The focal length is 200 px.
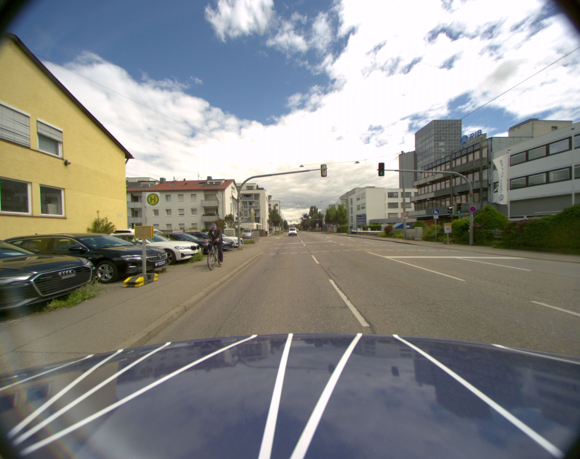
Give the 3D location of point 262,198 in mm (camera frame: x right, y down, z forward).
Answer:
(-10246, -11660, 71932)

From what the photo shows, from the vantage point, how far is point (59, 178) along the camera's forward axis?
11.4 m

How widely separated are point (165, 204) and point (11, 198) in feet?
88.6

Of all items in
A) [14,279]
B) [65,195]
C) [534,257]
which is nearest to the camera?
[14,279]

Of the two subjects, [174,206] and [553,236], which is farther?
[174,206]

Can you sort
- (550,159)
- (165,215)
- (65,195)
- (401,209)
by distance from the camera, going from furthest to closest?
(401,209)
(165,215)
(550,159)
(65,195)

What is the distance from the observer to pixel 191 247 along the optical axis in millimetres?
9231

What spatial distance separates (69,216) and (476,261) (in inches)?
876

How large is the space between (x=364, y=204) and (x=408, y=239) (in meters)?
55.0

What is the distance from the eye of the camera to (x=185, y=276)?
715cm

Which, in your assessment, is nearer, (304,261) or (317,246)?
(304,261)

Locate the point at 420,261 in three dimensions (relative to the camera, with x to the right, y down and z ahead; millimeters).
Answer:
(6142, 1420, 9663)

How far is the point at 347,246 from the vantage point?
59.5 feet

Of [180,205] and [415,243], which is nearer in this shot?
[415,243]

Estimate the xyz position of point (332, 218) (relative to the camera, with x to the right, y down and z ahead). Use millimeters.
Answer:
(14276, -4429, 70199)

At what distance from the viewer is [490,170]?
110 ft

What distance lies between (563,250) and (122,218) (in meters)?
27.8

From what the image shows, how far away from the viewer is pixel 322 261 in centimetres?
1050

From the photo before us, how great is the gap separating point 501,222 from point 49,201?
94.3 feet

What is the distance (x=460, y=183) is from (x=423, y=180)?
26.7 ft

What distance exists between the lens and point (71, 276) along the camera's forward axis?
4161 mm

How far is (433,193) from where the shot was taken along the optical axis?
44021 millimetres

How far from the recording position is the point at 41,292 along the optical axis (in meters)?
3.68
